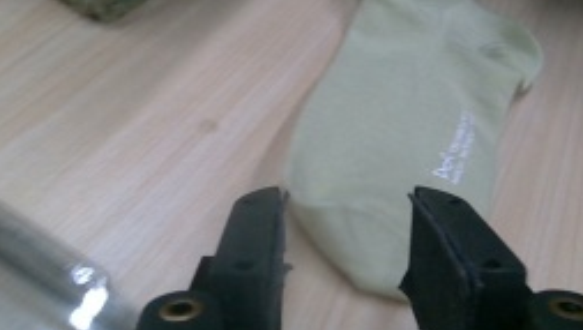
Question: Depth to the spot at pixel (162, 236), please. In m, please.
Answer: 0.140 metres

Question: The spot at pixel (5, 264) vs the spot at pixel (572, 181), which is nearer the lens?
Answer: the spot at pixel (5, 264)

Question: Looking at this photo, would you say the spot at pixel (399, 26) is nearer to the camera than the spot at pixel (468, 165)? Answer yes or no.
Answer: no

Question: From where this photo was taken, how far away is the sock @ (409, 116)? In m, please.
Answer: 0.199 metres

Question: Any idea how far the spot at pixel (468, 165) is from the sock @ (409, 116)? In m, please.
Answer: 0.030 metres

Question: Could you estimate how far the spot at pixel (572, 285) is from the camera? In m, please.
Answer: 0.176 metres

Question: distance camera the spot at pixel (206, 144)
In m, please.
Answer: 0.163 metres

